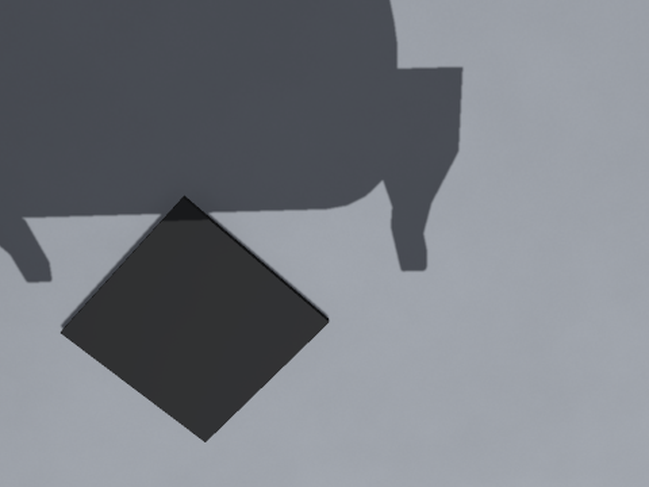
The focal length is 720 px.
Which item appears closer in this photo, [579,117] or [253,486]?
[579,117]

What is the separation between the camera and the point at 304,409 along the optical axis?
0.24 metres

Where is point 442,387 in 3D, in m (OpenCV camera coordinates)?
(0.039, 0.047, 0.235)

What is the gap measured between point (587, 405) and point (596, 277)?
0.148ft

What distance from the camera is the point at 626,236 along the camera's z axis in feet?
0.72

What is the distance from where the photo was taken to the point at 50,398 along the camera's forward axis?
23.0cm

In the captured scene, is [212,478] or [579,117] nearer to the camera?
[579,117]

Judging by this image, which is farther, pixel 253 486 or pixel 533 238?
pixel 253 486

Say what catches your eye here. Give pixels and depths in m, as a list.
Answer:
- tile (195, 321): 0.221 m

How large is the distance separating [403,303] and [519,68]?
0.254 feet

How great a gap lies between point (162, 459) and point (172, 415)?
1.9 centimetres

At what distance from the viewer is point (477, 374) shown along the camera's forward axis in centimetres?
23.4

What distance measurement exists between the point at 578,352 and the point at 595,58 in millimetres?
92

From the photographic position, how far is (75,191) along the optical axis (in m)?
0.21

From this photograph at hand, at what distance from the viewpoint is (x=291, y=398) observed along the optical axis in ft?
0.77

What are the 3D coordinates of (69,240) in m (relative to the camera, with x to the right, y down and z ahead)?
(-0.076, -0.001, 0.213)

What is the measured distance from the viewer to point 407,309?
8.88 inches

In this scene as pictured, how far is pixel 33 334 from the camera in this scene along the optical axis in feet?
0.73
